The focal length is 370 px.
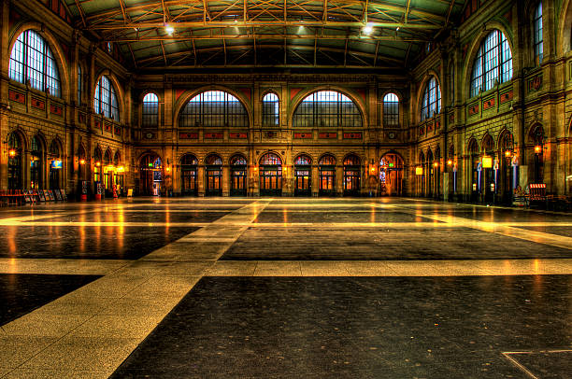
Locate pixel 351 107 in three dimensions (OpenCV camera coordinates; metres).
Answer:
(8.12, -10.08, 45.78)

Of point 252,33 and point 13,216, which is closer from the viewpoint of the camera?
point 13,216

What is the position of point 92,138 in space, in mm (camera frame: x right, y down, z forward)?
(-18312, -4833, 35250)

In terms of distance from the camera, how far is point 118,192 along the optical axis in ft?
130

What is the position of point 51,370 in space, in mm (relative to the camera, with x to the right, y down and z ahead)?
(-1555, 1201, 2467)

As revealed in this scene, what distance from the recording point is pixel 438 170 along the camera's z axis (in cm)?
3678

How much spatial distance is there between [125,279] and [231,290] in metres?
1.58

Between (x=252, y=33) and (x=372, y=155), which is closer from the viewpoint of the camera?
(x=252, y=33)

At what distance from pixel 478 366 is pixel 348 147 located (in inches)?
1728

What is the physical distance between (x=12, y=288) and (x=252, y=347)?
3.53m

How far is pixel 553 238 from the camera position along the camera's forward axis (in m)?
9.11

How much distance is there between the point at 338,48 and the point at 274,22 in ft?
49.8

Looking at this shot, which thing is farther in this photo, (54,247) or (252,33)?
(252,33)

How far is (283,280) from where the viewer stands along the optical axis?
509 centimetres

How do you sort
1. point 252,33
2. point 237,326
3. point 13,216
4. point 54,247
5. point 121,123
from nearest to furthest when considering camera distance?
point 237,326 < point 54,247 < point 13,216 < point 252,33 < point 121,123

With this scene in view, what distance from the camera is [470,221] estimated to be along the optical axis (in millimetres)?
13484

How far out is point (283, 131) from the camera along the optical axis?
4516 centimetres

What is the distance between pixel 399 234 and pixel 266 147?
3643 cm

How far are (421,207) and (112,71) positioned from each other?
34197mm

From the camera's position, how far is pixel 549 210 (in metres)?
20.3

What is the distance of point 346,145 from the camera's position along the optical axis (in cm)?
4550

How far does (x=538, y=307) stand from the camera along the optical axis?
3.90 meters

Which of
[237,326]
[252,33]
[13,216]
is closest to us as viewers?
[237,326]
